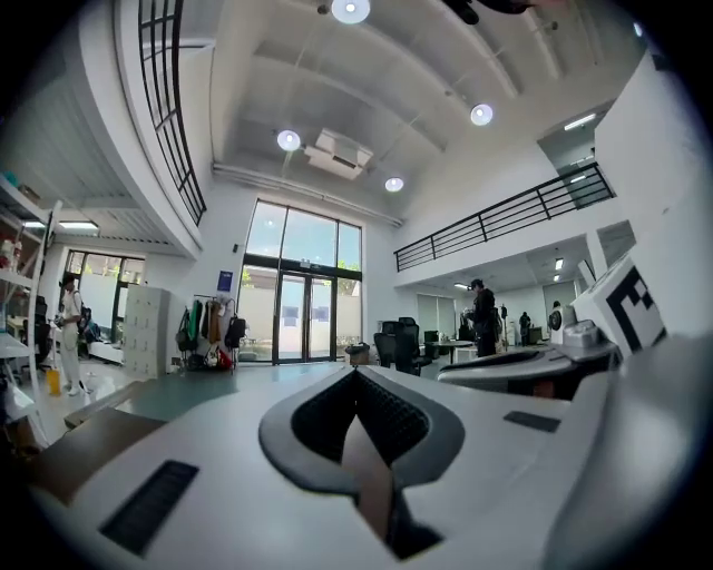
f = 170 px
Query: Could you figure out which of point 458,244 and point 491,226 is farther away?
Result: Point 458,244.
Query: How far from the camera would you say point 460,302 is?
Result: Around 7.18 m.
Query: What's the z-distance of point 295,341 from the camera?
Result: Around 4.39 m.
